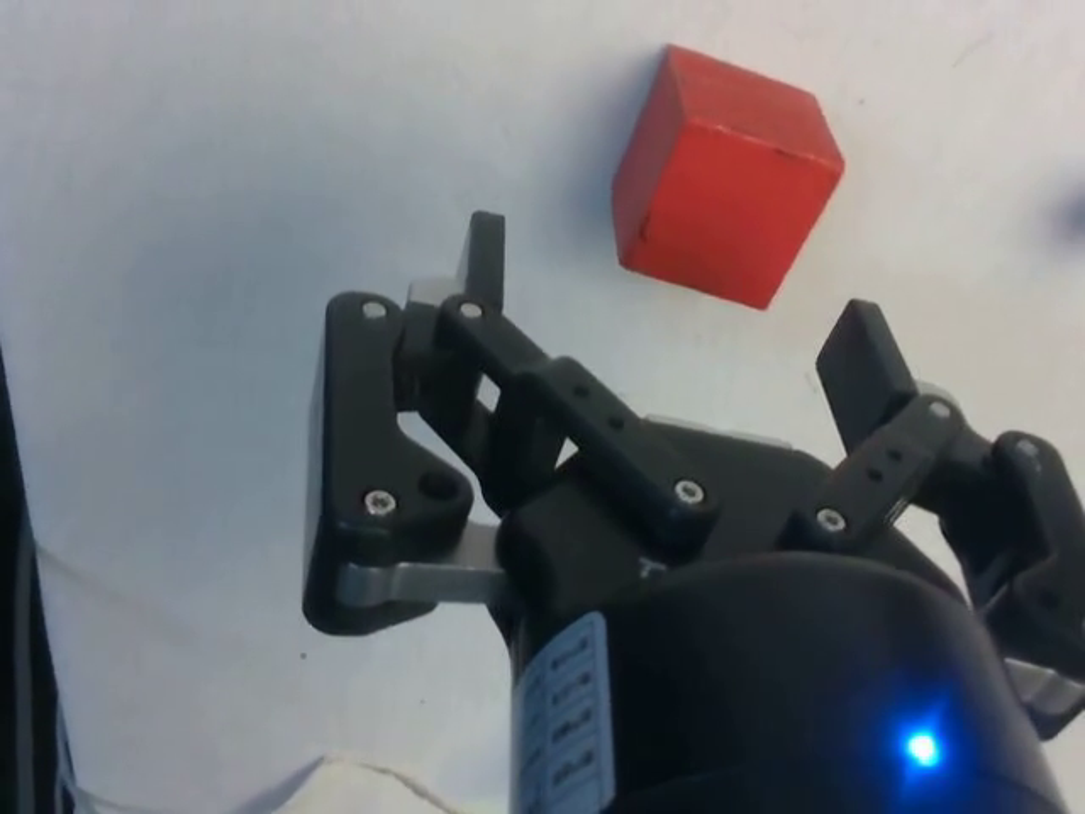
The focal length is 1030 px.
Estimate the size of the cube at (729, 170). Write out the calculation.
Actual size ≈ 6.8 cm
Edges: (684, 285), (767, 78)
Size in the image = √((767 − 684)² + (285 − 78)²) = 223 px
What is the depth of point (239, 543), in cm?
46.1
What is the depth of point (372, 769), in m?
0.57
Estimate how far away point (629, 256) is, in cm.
30.4
